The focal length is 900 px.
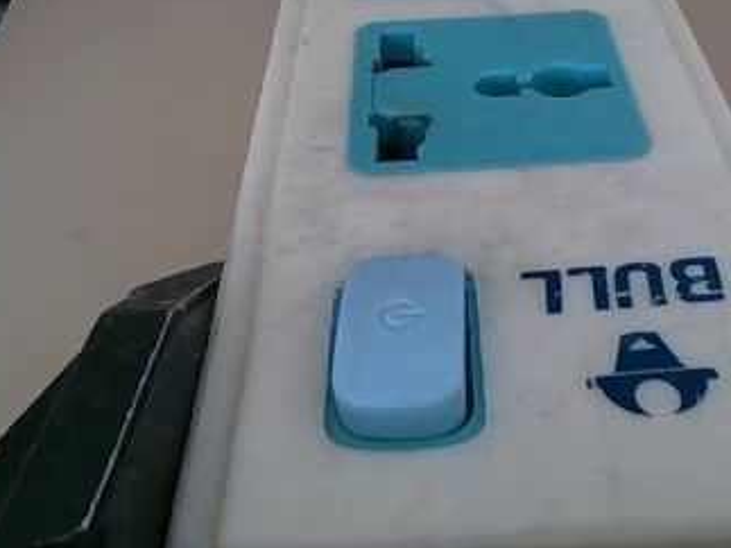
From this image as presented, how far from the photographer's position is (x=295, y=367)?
0.076 m

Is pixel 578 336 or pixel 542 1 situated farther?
pixel 542 1

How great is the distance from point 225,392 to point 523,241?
0.031 m

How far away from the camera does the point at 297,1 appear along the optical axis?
12.8 centimetres

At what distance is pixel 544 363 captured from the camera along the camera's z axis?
74 millimetres

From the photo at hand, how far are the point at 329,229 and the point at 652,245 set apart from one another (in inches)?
1.23

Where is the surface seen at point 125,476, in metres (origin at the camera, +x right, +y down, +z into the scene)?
(-0.016, 0.014, 0.064)

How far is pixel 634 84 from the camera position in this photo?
0.103 metres

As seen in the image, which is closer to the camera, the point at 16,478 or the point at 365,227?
the point at 16,478

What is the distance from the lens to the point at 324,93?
0.108m

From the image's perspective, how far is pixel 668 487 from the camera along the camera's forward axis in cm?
6.6

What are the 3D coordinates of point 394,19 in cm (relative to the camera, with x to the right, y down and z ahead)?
(0.4, -3.5, 12.0)

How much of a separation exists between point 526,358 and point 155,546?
3.2cm

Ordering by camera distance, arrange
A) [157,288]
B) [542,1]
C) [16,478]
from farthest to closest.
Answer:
[542,1], [157,288], [16,478]

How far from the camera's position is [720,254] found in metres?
0.080

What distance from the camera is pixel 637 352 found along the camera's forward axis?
0.242ft
